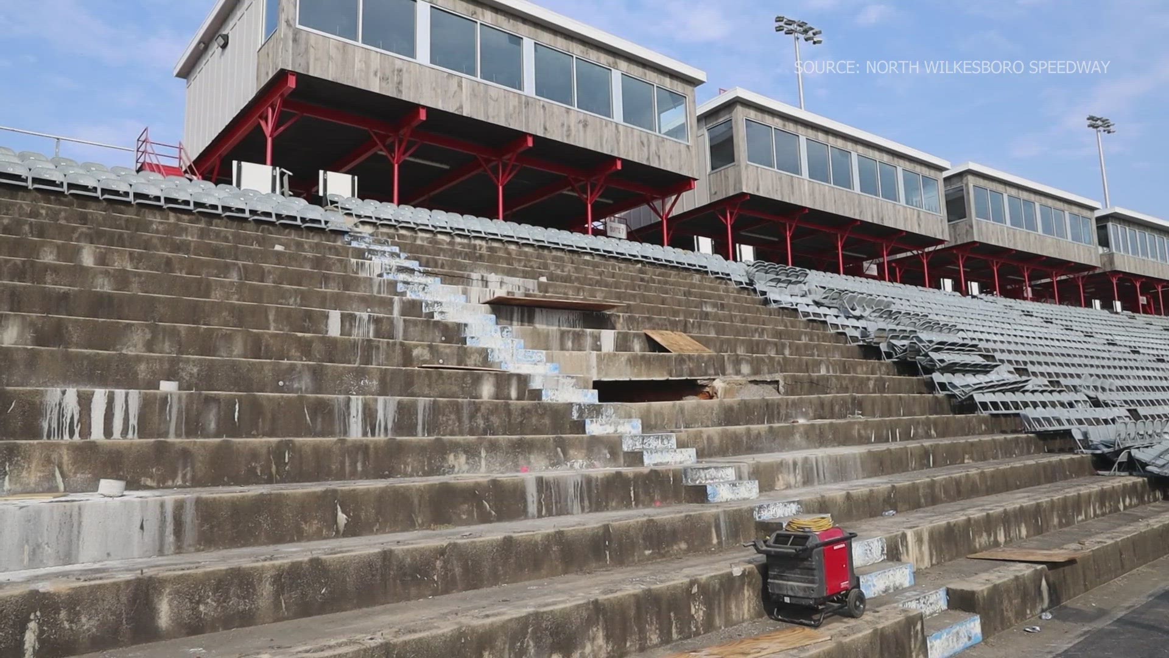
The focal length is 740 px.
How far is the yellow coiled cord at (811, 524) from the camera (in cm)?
377.9
